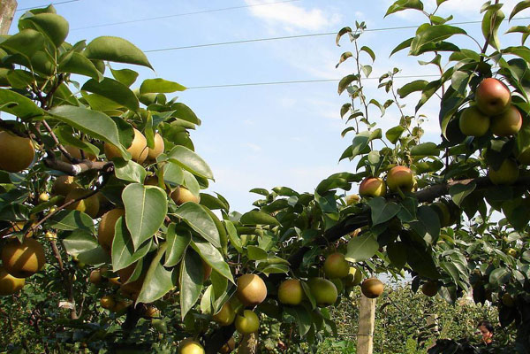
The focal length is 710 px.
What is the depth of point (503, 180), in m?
1.488
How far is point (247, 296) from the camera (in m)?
1.516
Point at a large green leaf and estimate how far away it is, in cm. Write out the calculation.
Position in the image: (91, 124)
Edges: (55, 107), (130, 154)
Span in pixels = √((130 - 55)² + (154 - 107)²) = 89 px
True span ≈ 13.4 cm
Depth = focal length · true span / span in pixels = 710 · 13.4 / 89 = 106.9 cm
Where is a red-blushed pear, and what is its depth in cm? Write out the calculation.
Position in the image: (492, 96)
Edges: (485, 79), (499, 113)
Span in pixels = √((499 - 485)² + (113 - 79)²) = 37 px
True span ≈ 7.3 cm
Depth = focal length · true span / span in pixels = 710 · 7.3 / 37 = 140.1 cm
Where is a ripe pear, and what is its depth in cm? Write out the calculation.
Position in the image: (133, 149)
Edges: (105, 152), (147, 146)
Span in pixels = √((147 - 105)² + (152 - 146)²) = 42 px
True span ≈ 7.2 cm
Depth = focal length · true span / span in pixels = 710 · 7.2 / 42 = 121.7 cm
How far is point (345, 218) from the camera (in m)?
1.675
